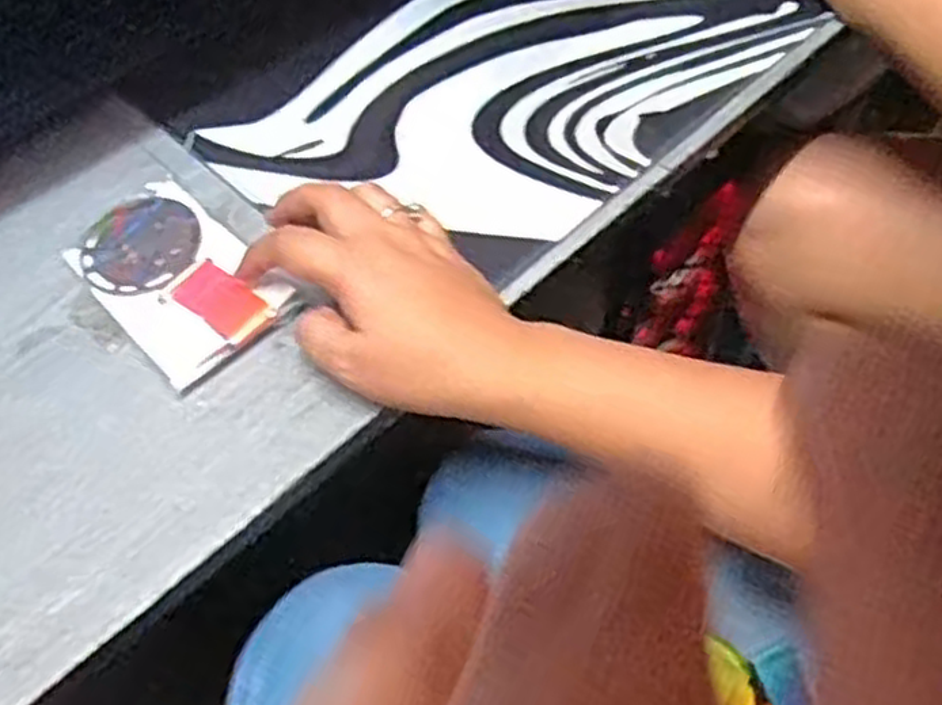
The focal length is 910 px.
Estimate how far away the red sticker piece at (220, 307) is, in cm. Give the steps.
Edges: (187, 274), (258, 327)
Real size ≈ 4.3 cm
Size in the image = sqrt((258 - 187)^2 + (327 - 274)^2) = 89 px
Depth = focal length * real size / size in the image = 910 * 4.3 / 89 = 44.0 cm
